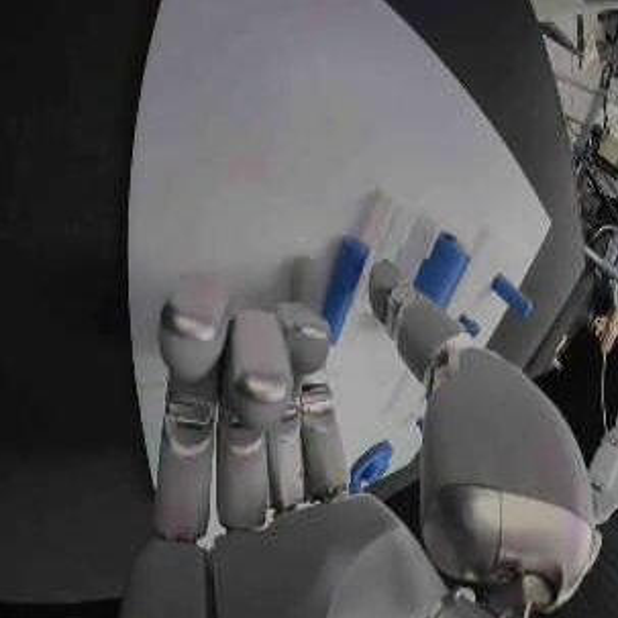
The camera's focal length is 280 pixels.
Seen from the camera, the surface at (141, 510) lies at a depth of 7.3 inches.
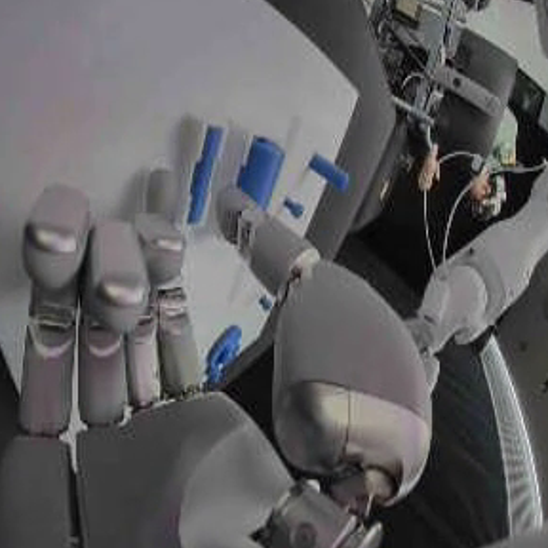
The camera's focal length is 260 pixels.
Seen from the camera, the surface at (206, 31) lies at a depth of 4.0 inches.
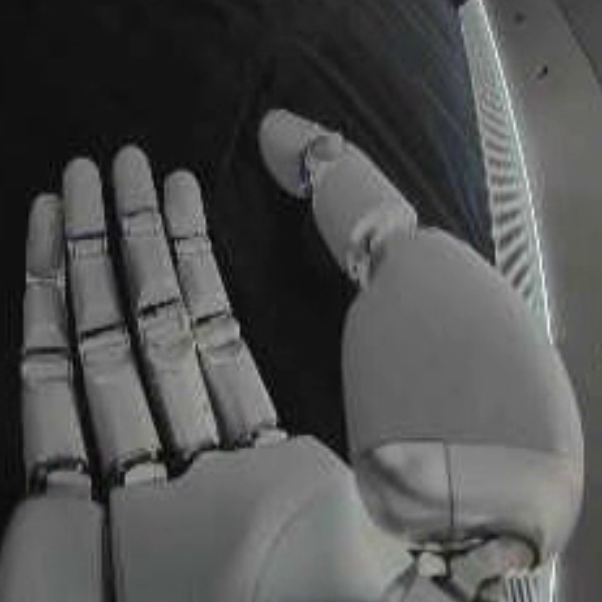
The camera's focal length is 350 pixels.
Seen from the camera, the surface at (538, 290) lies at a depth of 58.3 inches.
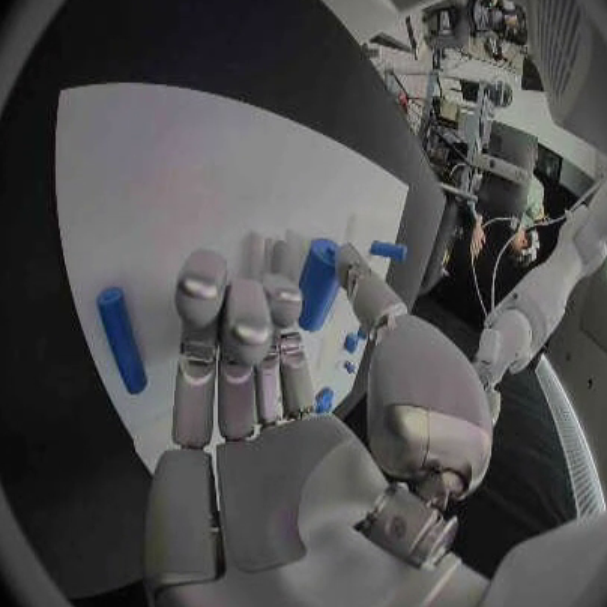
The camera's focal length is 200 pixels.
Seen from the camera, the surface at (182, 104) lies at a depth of 2.8 inches.
